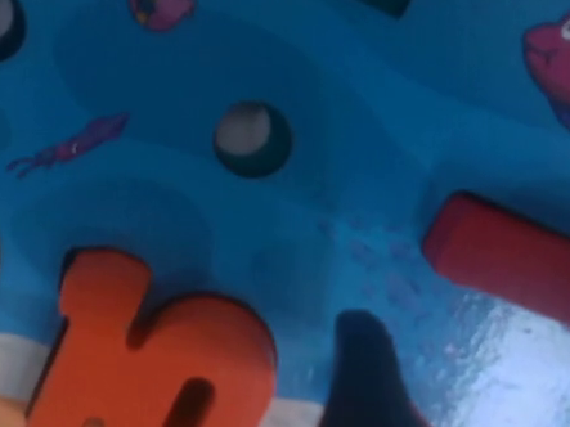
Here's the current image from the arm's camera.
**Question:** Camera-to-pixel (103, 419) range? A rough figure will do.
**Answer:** 6 inches.

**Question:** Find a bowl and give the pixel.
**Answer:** Not visible.

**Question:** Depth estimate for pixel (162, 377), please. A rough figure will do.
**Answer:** 5 inches.

